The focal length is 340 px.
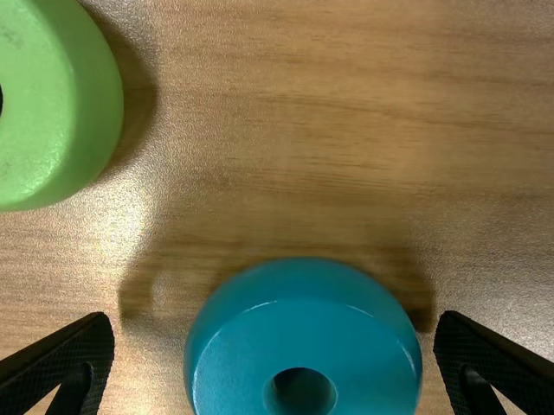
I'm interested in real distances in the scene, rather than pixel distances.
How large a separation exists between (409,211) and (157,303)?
0.077 metres

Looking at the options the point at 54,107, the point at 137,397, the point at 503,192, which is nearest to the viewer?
the point at 54,107

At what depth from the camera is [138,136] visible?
0.087 metres

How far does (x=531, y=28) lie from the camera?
76 mm

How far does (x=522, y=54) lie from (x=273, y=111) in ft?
0.195

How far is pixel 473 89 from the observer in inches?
3.16

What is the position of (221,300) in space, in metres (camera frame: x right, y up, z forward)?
(-0.013, -0.023, 0.085)

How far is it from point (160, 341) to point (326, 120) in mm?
83

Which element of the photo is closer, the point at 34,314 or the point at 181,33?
the point at 181,33

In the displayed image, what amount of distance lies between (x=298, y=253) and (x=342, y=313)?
23mm

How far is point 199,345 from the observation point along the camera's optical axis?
8.2 cm

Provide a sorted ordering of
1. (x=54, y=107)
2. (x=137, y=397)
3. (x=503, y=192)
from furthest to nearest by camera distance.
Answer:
(x=137, y=397) → (x=503, y=192) → (x=54, y=107)

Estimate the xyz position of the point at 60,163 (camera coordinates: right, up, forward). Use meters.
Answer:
(-0.044, 0.010, 0.070)

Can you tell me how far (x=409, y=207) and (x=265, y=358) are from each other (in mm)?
53

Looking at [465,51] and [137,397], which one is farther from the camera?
[137,397]

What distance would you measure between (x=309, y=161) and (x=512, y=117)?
51 millimetres

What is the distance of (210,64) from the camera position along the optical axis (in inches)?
3.20

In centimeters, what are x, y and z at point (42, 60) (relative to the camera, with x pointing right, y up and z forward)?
(-4.4, 2.8, 6.3)

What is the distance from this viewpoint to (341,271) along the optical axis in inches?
3.43

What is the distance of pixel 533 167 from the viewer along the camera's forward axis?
85 mm

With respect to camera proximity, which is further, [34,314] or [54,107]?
[34,314]

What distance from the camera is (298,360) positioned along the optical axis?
0.080 m

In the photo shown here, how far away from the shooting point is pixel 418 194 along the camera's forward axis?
0.088 m
